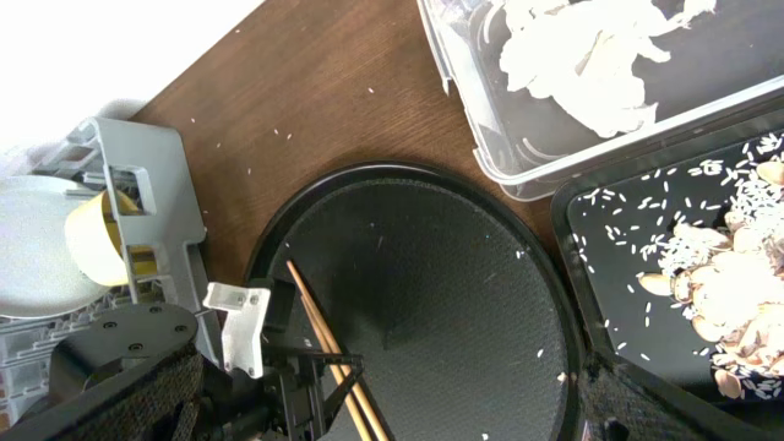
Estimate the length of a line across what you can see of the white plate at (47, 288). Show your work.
Physical span ≈ 18.2 cm
Edges: (53, 178), (53, 315)
Span in pixels = 315 − 178 = 137 px
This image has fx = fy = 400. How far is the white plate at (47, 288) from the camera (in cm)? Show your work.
Distance = focal length × physical span ÷ span in pixels = 400 × 18.2 ÷ 137 = 53.1 cm
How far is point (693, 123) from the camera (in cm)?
27.2
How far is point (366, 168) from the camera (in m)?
0.39
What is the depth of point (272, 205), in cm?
46.3
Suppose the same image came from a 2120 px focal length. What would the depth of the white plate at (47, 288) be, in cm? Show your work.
Distance = focal length × physical span ÷ span in pixels = 2120 × 18.2 ÷ 137 = 281.6 cm
